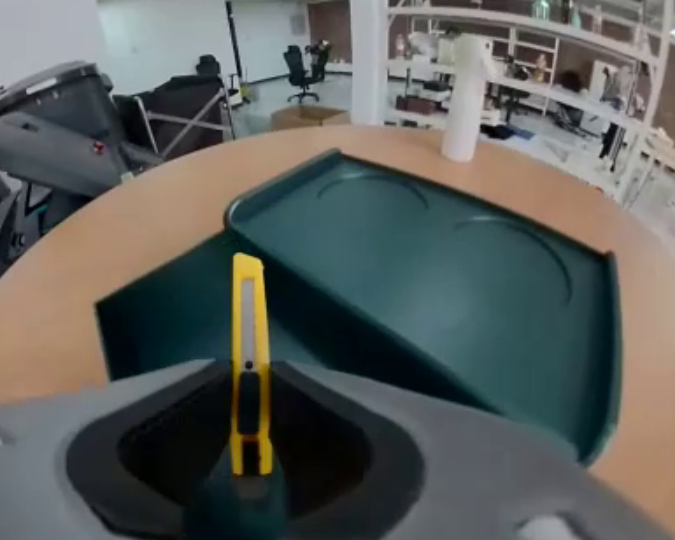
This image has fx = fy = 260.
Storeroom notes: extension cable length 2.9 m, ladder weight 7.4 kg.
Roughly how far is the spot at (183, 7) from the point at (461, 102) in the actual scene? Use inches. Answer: 195.5 in
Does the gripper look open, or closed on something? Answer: Closed on something
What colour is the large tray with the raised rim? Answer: Dark green
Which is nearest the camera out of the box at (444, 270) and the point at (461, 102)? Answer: the box
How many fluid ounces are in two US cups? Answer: Two US cups hold 16 US fluid ounces.
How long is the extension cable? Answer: 2.9 m
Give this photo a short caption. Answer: Utility knife in front of a tabletop tray
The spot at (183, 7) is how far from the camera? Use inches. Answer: 95.6 in
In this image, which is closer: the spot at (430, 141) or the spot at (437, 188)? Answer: the spot at (437, 188)
